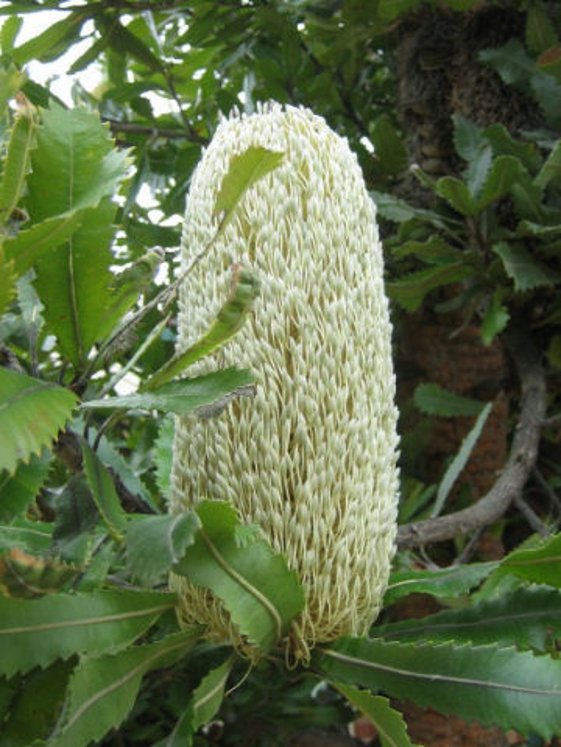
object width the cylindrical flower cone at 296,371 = 0.07 m
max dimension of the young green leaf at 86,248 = 0.09 m
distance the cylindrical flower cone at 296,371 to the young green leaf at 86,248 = 0.09 m
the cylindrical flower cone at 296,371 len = 0.21 m
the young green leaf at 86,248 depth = 0.41 m
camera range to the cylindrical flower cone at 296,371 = 0.43 m
